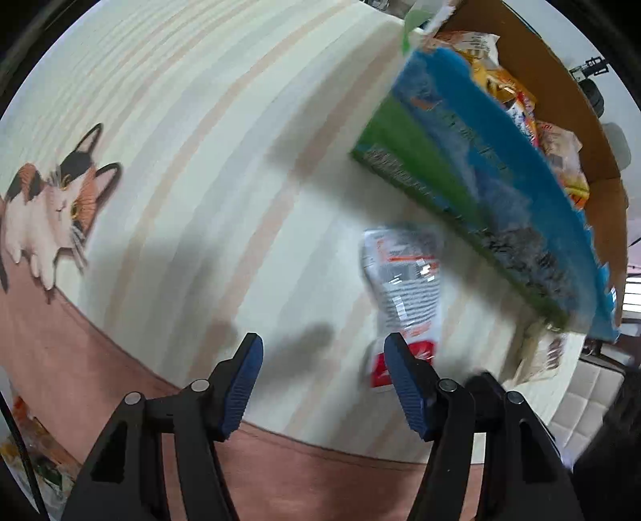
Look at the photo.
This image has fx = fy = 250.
camera to the spot at <250, 435> distance pls
17.4 centimetres.
Depth to the spot at <399, 458>, please.
19.8 centimetres.
Estimate the distance from the camera to the spot at <139, 341>.
15.9 centimetres.
